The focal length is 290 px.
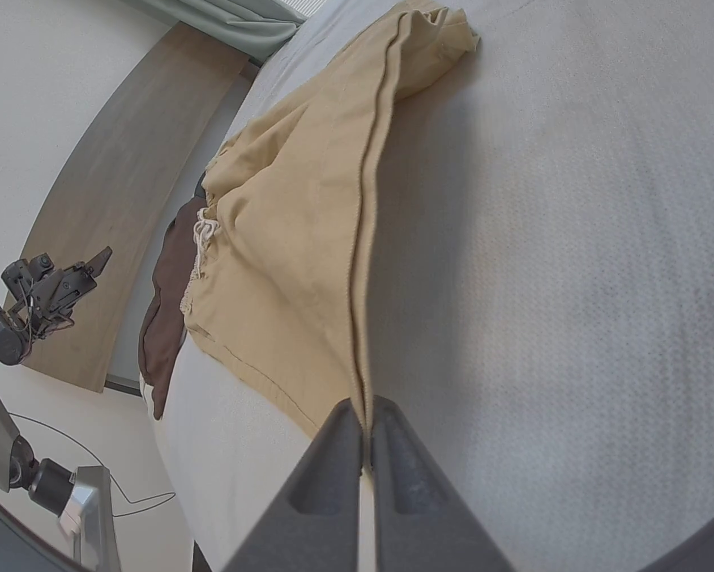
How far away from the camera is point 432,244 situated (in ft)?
0.432

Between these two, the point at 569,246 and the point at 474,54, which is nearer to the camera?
the point at 569,246

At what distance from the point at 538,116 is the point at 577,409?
0.116 meters

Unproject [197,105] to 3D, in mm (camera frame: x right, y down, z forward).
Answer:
(-654, -705, 956)

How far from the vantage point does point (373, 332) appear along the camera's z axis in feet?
0.473

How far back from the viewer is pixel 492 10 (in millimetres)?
136

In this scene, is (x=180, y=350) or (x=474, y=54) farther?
(x=180, y=350)

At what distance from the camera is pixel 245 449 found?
0.672 ft

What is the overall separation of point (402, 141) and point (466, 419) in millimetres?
157

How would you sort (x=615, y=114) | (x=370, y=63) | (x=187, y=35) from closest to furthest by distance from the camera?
(x=615, y=114)
(x=370, y=63)
(x=187, y=35)

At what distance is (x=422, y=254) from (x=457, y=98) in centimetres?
9.7

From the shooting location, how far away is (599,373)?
0.230ft

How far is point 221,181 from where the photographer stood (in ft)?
1.083

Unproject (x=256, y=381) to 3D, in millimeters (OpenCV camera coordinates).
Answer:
(-75, 73, 213)

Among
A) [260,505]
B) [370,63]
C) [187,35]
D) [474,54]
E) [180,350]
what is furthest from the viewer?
[187,35]

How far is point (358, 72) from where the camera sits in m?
0.117

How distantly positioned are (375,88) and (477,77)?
7.8cm

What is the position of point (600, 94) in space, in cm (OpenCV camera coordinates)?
(9.9, -7.4, 8.0)

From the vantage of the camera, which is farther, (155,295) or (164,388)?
(155,295)

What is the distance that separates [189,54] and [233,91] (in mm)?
260

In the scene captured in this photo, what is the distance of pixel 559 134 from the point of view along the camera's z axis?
9.3 centimetres

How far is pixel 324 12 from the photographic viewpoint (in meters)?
0.644

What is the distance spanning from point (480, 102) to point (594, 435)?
0.154 metres
